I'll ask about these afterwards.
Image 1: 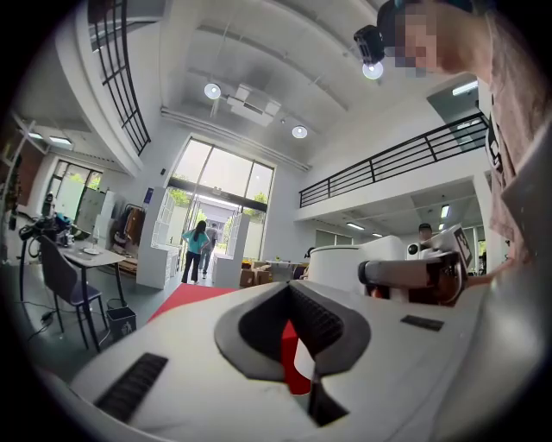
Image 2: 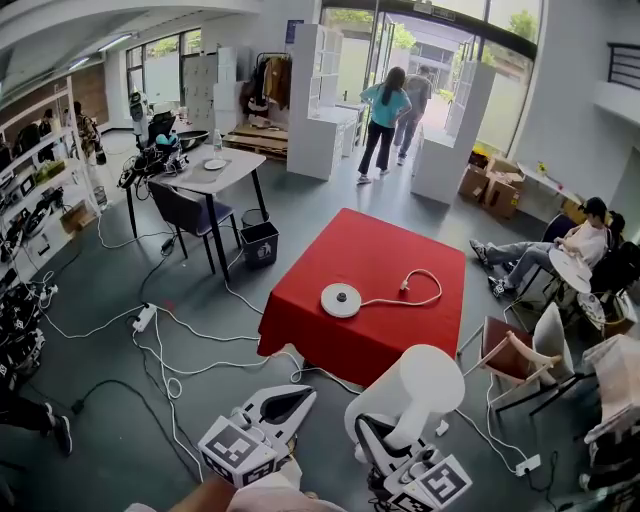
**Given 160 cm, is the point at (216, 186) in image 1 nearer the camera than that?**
no

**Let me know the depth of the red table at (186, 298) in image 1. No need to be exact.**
57 cm

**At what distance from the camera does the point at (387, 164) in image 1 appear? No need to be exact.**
257 cm

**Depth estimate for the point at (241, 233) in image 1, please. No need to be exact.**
311 cm

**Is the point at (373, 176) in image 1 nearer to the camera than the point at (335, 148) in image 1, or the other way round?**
the point at (373, 176) in image 1

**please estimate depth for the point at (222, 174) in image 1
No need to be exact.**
422 cm

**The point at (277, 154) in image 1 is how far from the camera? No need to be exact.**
473 cm

